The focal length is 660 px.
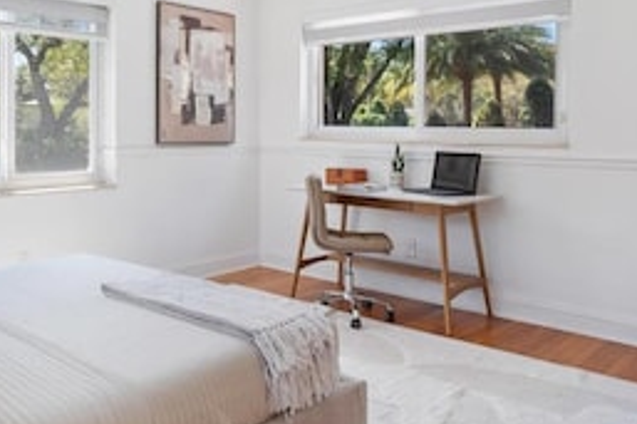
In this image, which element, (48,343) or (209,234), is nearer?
(48,343)

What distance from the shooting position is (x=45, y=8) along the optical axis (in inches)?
146

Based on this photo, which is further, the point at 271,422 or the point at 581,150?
the point at 581,150

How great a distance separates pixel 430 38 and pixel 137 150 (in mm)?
2103

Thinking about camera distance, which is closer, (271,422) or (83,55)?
(271,422)

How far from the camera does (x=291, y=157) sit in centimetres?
514

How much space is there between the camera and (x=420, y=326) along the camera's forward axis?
4.02 meters

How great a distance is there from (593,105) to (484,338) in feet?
4.62

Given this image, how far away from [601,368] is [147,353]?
98.4 inches

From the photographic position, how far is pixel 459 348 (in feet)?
12.0

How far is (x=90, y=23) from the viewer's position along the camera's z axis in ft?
13.1

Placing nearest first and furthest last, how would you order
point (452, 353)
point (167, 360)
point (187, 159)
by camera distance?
point (167, 360)
point (452, 353)
point (187, 159)

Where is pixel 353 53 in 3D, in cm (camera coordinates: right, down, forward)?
(22, -118, 483)

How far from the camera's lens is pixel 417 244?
4.56m

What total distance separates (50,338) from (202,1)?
3446 mm

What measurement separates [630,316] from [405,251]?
4.26 feet

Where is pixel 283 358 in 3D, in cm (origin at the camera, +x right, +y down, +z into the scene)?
(-12, 41, 196)

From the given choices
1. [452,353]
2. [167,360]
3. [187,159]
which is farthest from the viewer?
[187,159]

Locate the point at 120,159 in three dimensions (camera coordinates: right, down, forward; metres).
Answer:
(-1.35, -0.35, 4.24)

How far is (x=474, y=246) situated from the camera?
4.30 metres

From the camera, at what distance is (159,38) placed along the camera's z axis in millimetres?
4364

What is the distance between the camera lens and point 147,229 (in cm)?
448

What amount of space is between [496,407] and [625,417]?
1.57ft
